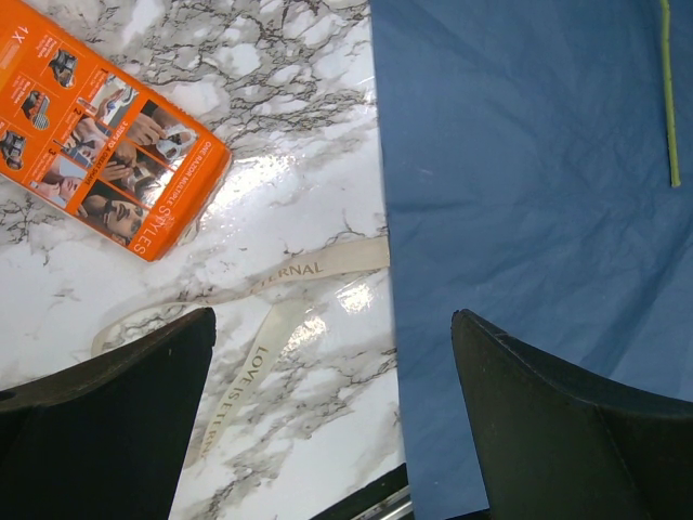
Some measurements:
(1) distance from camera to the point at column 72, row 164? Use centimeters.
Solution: Roughly 28.0 centimeters
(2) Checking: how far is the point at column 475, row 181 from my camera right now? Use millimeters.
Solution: Roughly 348 millimeters
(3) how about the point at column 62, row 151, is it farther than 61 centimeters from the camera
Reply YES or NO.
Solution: NO
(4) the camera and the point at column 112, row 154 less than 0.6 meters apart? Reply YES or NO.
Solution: YES
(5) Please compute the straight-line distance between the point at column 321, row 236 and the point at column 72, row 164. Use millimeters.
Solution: Roughly 179 millimeters
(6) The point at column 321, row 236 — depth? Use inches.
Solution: Roughly 13.3 inches
